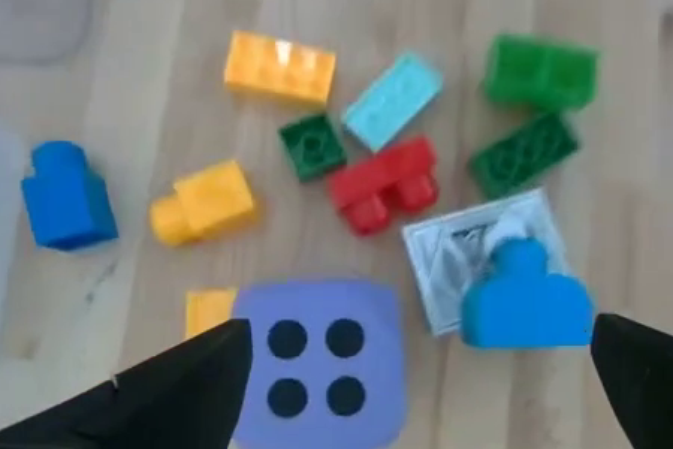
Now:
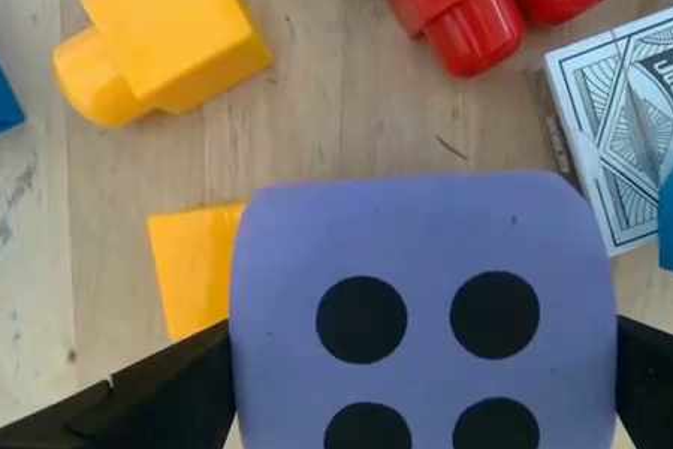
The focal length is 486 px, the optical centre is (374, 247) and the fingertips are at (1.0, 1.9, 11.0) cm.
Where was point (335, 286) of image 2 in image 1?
[276, 323]
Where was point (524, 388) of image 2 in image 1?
[358, 371]
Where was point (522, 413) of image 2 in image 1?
[357, 383]
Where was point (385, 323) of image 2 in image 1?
[298, 341]
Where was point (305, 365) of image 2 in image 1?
[260, 360]
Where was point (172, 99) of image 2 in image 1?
[209, 234]
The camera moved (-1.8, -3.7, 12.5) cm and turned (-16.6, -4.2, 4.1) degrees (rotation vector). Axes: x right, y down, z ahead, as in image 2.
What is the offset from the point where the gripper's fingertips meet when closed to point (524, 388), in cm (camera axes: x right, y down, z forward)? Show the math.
Same point in image 1: (358, 371)
Lens distortion: small
Corrected for the turn = (358, 371) rotated by (16.6, 4.2, -4.1) degrees = (397, 227)
Shift in y = 227 - 388 = -161 px
Pixels from centre = 227 - 247 = -20 px
Depth = (focal length * move down - pixels from centre * move ahead) / shift = (486 * (-3.7) - (-20) * 12.5) / (-161) = (-1798.2 - (-250)) / (-161) = -1548.2 / (-161) = 9.6 cm
Right of the camera = (x - centre x) * depth / focal length = (524 - 374) * 9.6 / 486 = 3.0 cm
Down from the camera = (y - centre y) * depth / focal length = (388 - 247) * 9.6 / 486 = 2.8 cm
From the fingertips = (right, down, depth) - fingertips = (3.0, 2.8, 9.6) - (1.0, 1.9, 11.0) = (2.0, 0.9, -1.4) cm
Would closing now pinch that exact spot? yes
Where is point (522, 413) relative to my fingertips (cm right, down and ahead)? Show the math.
Same point in image 1: (357, 383)
Lens distortion: small
Corrected for the turn = (357, 383) rotated by (16.6, 4.2, -4.1) degrees = (397, 238)
Shift in y = 238 - 413 = -175 px
Pixels from centre = 238 - 247 = -9 px
Depth = (focal length * move down - pixels from centre * move ahead) / shift = (486 * (-3.7) - (-9) * 12.5) / (-175) = (-1798.2 - (-112.5)) / (-175) = -1685.7 / (-175) = 9.6 cm
Right of the camera = (x - centre x) * depth / focal length = (522 - 374) * 9.6 / 486 = 2.9 cm
Down from the camera = (y - centre y) * depth / focal length = (413 - 247) * 9.6 / 486 = 3.3 cm
From the fingertips = (right, down, depth) - fingertips = (2.9, 3.3, 9.6) - (1.0, 1.9, 11.0) = (1.9, 1.4, -1.4) cm
Would closing now pinch that exact spot? yes
